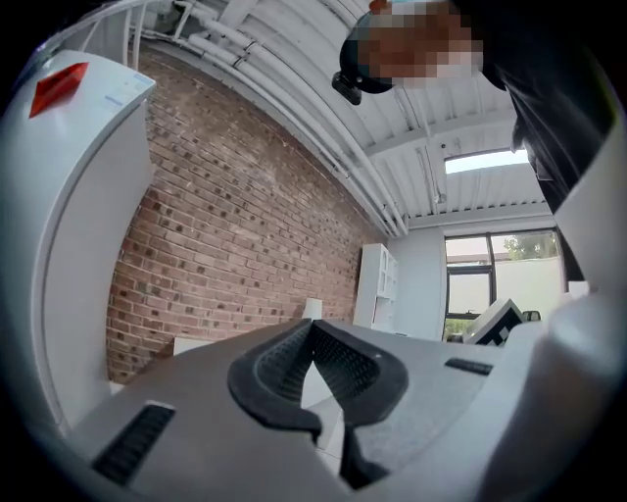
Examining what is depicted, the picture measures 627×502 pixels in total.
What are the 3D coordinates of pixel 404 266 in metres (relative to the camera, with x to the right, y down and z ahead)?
(1.781, 0.346, 2.628)

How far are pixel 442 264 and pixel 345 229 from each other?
2.085 meters

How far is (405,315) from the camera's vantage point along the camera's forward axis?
229.9 centimetres

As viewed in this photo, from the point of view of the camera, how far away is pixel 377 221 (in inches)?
102.69

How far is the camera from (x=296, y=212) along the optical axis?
122.9 centimetres

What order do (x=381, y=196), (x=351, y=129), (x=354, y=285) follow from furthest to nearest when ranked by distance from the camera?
(x=381, y=196)
(x=354, y=285)
(x=351, y=129)

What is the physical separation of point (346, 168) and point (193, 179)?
4.857 ft

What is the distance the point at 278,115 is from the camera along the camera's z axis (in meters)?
1.069

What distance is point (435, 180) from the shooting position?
1.698 metres

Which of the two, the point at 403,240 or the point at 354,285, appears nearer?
the point at 354,285

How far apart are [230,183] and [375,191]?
2.114 metres

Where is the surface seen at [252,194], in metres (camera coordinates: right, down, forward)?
(-0.425, -0.375, 0.945)

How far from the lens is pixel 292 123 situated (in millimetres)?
1160

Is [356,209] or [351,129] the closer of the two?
[351,129]

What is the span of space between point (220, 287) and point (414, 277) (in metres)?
2.973

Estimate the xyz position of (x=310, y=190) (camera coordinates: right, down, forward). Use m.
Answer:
(-0.034, -0.563, 1.372)

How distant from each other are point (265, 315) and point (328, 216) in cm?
113.0

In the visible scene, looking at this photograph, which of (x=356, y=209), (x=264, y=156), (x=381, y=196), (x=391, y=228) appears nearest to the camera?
(x=264, y=156)

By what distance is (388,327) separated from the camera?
2.041m

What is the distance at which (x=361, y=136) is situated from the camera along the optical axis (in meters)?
1.467

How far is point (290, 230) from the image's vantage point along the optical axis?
46.25 inches

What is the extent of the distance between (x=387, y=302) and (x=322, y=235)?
1569 millimetres

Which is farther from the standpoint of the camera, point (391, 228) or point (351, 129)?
point (391, 228)
